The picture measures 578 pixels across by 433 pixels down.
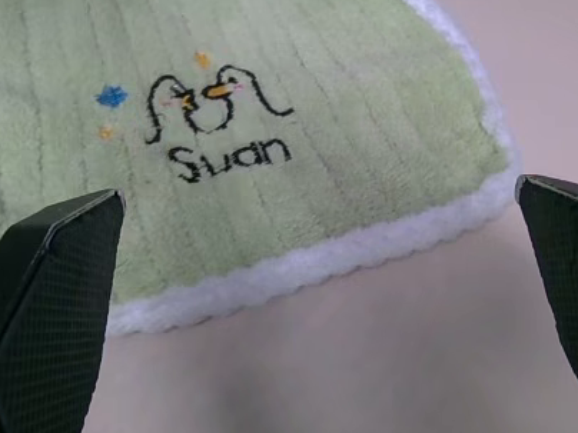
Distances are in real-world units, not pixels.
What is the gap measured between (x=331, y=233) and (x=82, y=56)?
0.357 feet

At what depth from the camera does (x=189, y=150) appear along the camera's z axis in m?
0.176

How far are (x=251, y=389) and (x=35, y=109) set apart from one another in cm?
11.2

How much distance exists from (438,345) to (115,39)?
0.150m

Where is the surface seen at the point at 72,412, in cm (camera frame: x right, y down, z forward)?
(-2.8, 2.6, 7.5)

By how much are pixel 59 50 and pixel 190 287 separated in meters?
0.104

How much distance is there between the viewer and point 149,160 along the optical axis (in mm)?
172

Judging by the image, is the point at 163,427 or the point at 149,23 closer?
the point at 163,427

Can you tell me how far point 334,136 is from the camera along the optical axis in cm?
18.7

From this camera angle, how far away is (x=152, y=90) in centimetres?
18.8

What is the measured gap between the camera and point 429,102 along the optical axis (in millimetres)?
201

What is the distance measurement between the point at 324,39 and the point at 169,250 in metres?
0.108

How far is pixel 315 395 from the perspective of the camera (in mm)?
140

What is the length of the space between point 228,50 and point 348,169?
6.7cm

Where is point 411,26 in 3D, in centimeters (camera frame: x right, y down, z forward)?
(4.9, -7.7, 22.4)

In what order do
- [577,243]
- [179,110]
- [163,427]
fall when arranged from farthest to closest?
[179,110], [163,427], [577,243]

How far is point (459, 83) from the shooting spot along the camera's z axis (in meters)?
0.208

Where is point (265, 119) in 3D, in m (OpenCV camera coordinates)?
(-0.008, -0.033, 0.188)

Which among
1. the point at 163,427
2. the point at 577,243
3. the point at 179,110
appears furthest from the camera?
the point at 179,110

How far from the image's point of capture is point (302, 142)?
0.184 metres

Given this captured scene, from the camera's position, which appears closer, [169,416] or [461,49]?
[169,416]

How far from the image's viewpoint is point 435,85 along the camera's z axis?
206mm
